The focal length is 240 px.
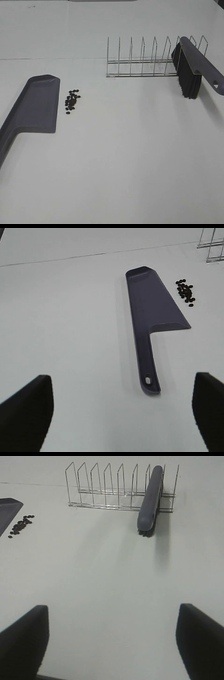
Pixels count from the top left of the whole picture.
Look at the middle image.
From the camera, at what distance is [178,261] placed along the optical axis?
1.903 feet

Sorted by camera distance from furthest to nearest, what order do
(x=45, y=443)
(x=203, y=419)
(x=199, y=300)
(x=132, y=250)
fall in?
(x=132, y=250) → (x=199, y=300) → (x=45, y=443) → (x=203, y=419)

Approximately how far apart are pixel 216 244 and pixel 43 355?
1.672 feet

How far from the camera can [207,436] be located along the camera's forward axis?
10.6 cm

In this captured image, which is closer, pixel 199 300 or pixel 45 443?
pixel 45 443

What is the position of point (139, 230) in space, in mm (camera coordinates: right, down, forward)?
(79, -317, 686)

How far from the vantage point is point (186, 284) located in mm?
526

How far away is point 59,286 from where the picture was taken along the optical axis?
55.8cm

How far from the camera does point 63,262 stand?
61.7 cm

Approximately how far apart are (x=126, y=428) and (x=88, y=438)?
0.06 meters

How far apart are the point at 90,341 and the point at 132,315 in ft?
0.33

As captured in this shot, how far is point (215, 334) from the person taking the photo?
0.44 m

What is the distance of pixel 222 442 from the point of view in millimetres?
93

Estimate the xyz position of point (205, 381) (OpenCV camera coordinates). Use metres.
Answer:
(0.041, 0.018, 0.106)

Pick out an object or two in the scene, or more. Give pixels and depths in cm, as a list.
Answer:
- beans (186, 293): 50.4 cm
- dustpan (154, 303): 49.6 cm

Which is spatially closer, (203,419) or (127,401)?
(203,419)

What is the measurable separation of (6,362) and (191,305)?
36.8 cm

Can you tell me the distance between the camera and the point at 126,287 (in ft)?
1.77
